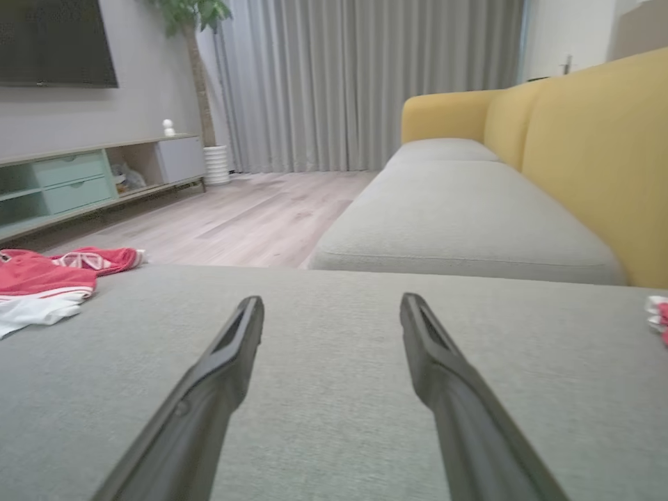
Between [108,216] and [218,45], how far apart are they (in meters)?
2.26

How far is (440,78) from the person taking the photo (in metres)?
3.30

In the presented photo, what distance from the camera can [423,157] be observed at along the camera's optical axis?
1707 mm

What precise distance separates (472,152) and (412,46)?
6.366 ft

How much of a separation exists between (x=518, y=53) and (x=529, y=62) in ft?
1.61

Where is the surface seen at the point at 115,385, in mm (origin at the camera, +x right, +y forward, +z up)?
(-184, 275, -114)

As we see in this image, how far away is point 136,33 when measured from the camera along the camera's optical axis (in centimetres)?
276.2

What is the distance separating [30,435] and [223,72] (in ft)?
13.78

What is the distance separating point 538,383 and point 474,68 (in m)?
3.59

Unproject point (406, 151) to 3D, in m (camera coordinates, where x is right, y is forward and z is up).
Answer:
(0.442, 2.153, 0.601)

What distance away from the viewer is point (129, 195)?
2.36 m

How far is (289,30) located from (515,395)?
3980 millimetres

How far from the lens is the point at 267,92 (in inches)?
146.85

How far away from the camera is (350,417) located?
0.23 metres

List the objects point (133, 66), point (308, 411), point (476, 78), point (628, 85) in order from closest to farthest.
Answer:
point (308, 411)
point (628, 85)
point (133, 66)
point (476, 78)

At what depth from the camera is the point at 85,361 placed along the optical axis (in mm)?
308

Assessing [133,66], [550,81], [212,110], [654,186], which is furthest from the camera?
[212,110]

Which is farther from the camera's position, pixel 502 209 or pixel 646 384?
pixel 502 209

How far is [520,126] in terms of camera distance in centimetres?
150.8

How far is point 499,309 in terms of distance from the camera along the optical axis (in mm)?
365

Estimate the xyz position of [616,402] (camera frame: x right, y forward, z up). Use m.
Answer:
(0.209, 0.243, -0.112)

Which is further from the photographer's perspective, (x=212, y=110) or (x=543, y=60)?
(x=212, y=110)

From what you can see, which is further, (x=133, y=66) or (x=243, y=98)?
(x=243, y=98)
